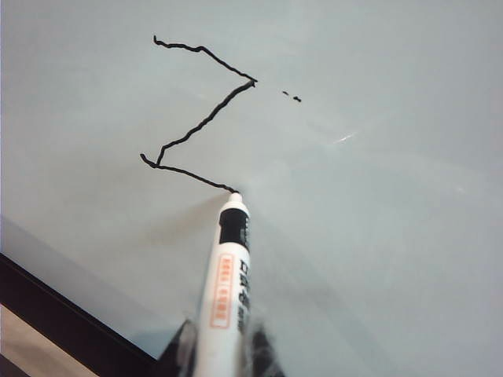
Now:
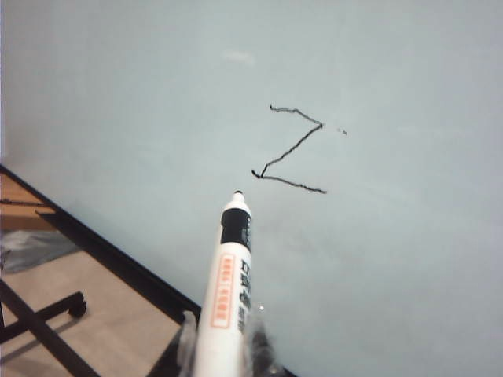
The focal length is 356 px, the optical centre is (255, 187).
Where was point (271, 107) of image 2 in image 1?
[156, 41]
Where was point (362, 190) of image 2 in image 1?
[328, 202]
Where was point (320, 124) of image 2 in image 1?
[250, 80]
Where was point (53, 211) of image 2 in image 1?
out of view
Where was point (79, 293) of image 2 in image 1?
out of view
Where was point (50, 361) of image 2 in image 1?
out of view
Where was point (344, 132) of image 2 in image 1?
[295, 98]
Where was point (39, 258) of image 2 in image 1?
out of view
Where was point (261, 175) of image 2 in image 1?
[157, 164]
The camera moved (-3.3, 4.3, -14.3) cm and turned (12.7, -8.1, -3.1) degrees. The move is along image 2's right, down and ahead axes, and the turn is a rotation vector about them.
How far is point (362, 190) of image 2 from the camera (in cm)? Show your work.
Same point in image 1: (328, 202)
Lens distortion: small
Corrected for the turn = (328, 202) rotated by (-12.7, 8.1, 3.1) degrees = (383, 291)
Disparity in y = 291 - 190 = 101 px
Pixels from centre = 291 - 187 = 104 px
Depth = (focal length * move down - pixels from centre * move ahead) / disparity = (356 * 4.3 - 104 * (-14.3)) / 101 = (1530.8 - (-1487.2)) / 101 = 3018 / 101 = 29.9 cm
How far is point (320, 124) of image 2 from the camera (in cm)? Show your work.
Same point in image 1: (250, 80)
Lens distortion: small
Corrected for the turn = (250, 80) rotated by (-12.7, 8.1, 3.1) degrees = (303, 163)
Disparity in y = 163 - 124 = 39 px
Pixels from centre = 163 - 187 = -24 px
Depth = (focal length * move down - pixels from centre * move ahead) / disparity = (356 * 4.3 - (-24) * (-14.3)) / 39 = (1530.8 - 343.2) / 39 = 1187.6 / 39 = 30.5 cm
